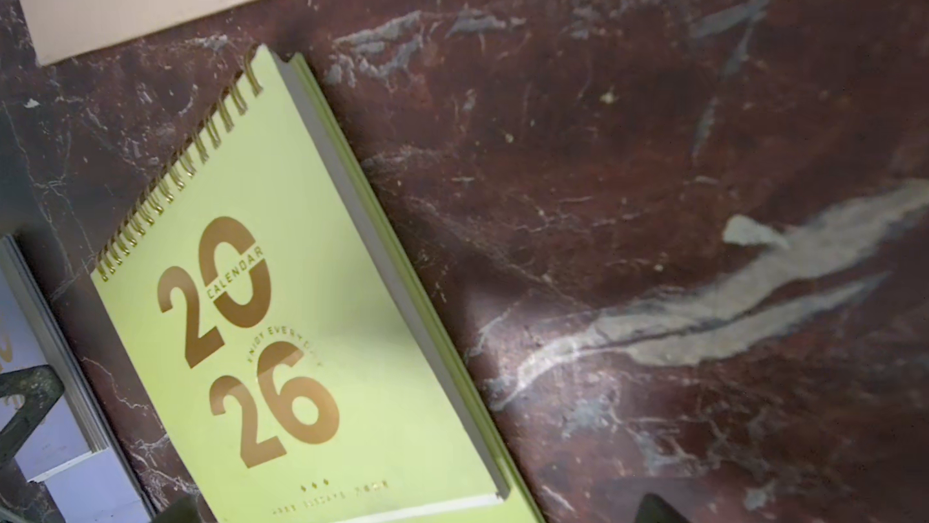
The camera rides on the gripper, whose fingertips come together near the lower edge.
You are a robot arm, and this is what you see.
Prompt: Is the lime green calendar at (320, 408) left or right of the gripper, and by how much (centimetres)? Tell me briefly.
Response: Best guess: 3.3 cm left.

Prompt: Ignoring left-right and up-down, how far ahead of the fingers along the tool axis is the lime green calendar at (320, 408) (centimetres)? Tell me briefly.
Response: Still 4.9 cm.

